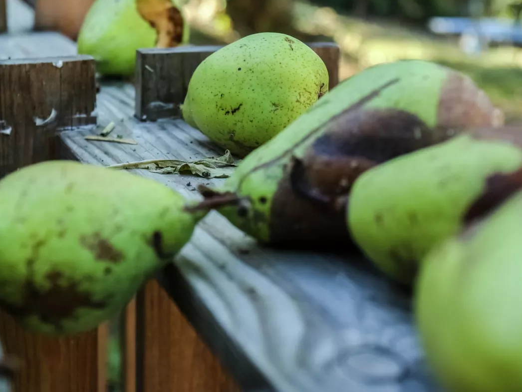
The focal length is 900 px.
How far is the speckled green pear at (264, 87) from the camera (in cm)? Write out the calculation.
Edges: (198, 130), (306, 44)
True size ≈ 7.0 cm
Apparent size = √((306 - 198)² + (130 - 44)²) = 138 px
Distance from the camera = focal length × true size / apparent size = 900 × 7.0 / 138 = 45.7 cm
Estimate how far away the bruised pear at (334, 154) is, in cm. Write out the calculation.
Edges: (247, 235), (462, 73)
True size ≈ 10.3 cm
Apparent size = √((462 - 247)² + (235 - 73)²) = 269 px
Distance from the camera = focal length × true size / apparent size = 900 × 10.3 / 269 = 34.5 cm
